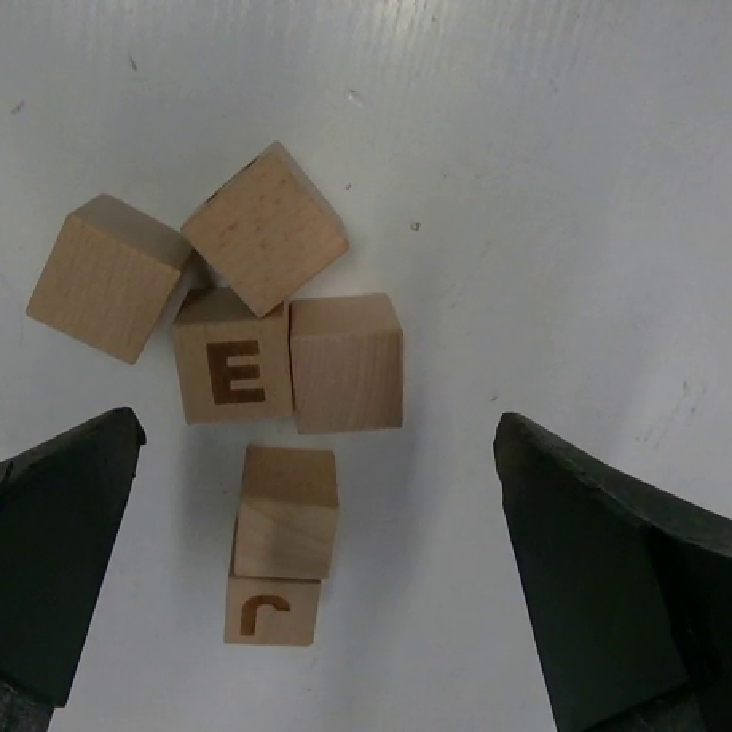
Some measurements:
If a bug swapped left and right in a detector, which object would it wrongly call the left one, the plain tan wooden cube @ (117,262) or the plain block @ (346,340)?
the plain block

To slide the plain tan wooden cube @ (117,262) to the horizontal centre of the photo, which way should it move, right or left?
right

